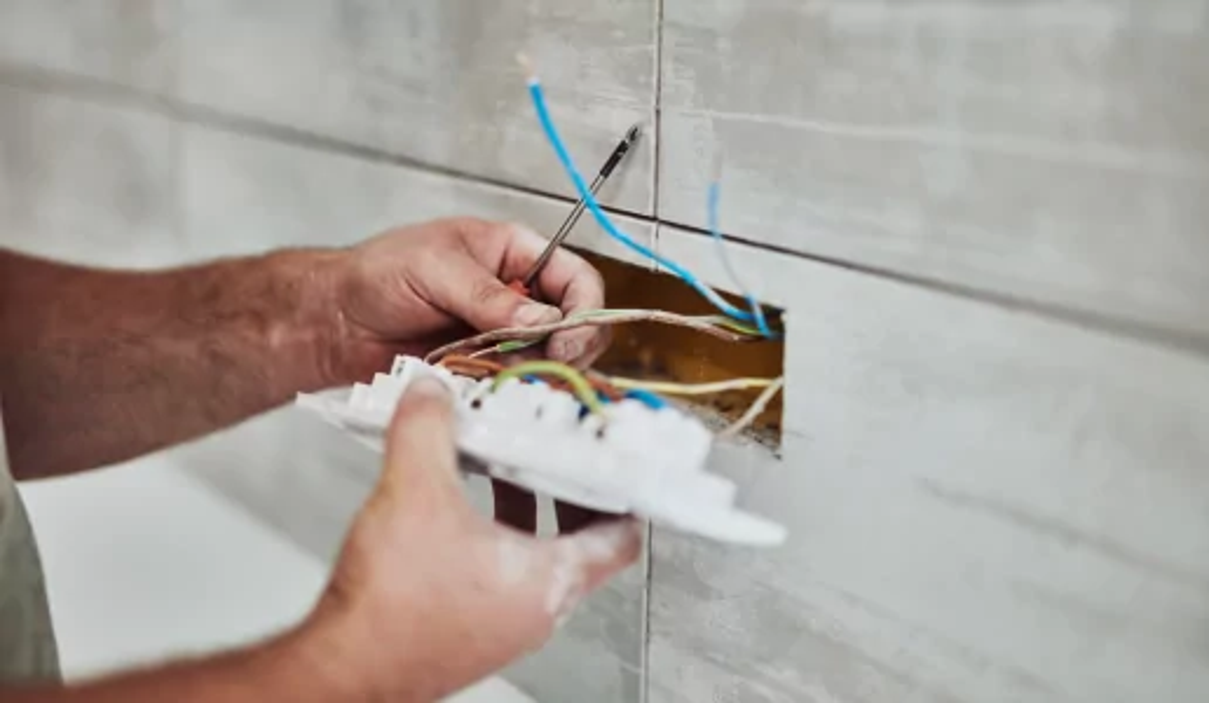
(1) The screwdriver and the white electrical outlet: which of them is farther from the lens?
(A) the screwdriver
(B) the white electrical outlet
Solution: (A)
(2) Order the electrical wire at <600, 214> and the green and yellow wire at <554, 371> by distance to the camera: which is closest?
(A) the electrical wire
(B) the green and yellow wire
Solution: (B)
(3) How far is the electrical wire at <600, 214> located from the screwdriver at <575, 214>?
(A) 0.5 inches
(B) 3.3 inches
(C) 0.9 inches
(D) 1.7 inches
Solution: (A)
